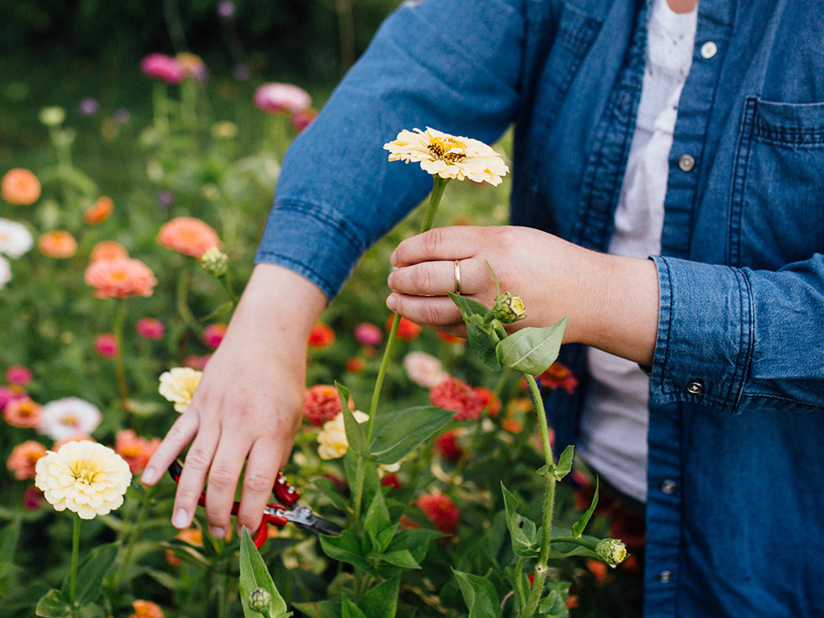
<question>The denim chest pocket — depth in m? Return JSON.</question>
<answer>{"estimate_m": 0.779}</answer>
